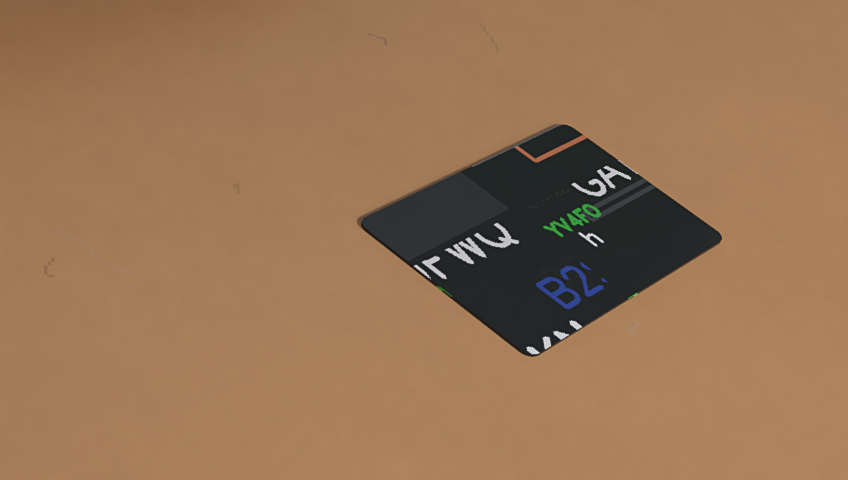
Prompt: How far is the card near (x=542, y=237) from me, looking through this camera, in cm? Roughly is fine. Leave out the unit.
Response: 48

Prompt: depth from camera for point (x=244, y=64)
[cm] Roughly is fine. Leave out the unit.
Response: 50

Prompt: I'd like the distance from the camera to point (x=517, y=196). [cm] Roughly is fine. Leave out the unit.
Response: 49

